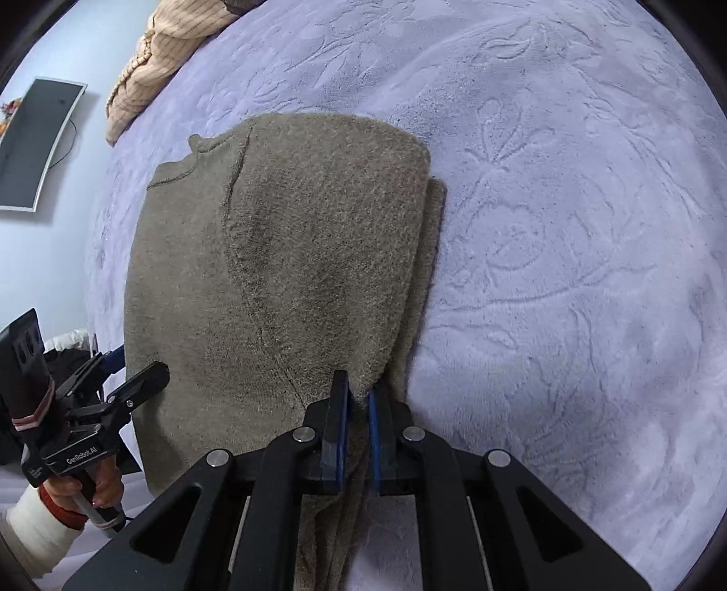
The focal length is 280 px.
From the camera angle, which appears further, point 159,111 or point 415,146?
point 159,111

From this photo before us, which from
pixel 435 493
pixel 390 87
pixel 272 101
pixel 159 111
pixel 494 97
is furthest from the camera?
pixel 159 111

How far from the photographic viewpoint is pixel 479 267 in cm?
9.3

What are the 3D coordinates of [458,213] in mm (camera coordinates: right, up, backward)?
(39, 37, -97)

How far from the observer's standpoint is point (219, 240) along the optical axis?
128 mm

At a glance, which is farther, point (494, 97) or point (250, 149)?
point (250, 149)

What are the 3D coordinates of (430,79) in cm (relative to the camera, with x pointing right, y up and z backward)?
(3.6, 11.1, -9.6)

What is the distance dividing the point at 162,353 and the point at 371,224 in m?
0.151

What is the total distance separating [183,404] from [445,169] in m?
0.189

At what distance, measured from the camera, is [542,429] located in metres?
0.077

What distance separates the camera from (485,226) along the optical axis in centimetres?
9.1

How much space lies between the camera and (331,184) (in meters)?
0.104

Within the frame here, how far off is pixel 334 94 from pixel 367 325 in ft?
0.433

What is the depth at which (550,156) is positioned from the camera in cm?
7.5

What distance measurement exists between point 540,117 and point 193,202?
192 mm

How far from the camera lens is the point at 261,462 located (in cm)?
6.5

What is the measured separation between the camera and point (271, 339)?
123 mm

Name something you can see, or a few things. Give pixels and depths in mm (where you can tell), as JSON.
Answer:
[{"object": "dark screen", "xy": [36, 145]}, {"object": "sweater", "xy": [296, 250], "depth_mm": 112}]
